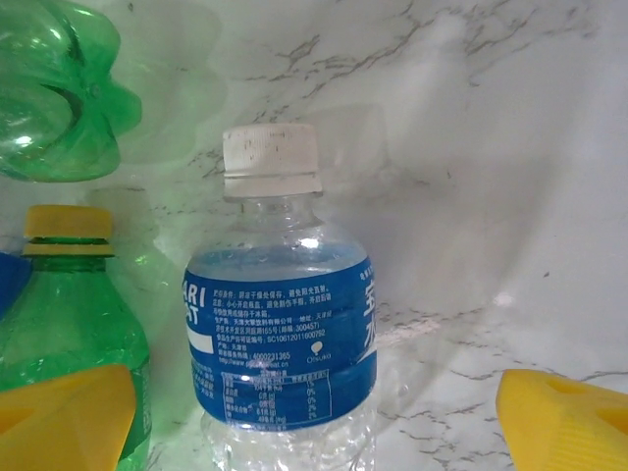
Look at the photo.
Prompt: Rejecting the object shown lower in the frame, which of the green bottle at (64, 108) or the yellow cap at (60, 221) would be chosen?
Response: the green bottle

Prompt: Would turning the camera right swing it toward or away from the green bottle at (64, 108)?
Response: away from

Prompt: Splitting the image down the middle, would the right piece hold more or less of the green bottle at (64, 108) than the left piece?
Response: less

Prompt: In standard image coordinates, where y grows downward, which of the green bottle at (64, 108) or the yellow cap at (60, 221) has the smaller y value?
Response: the green bottle

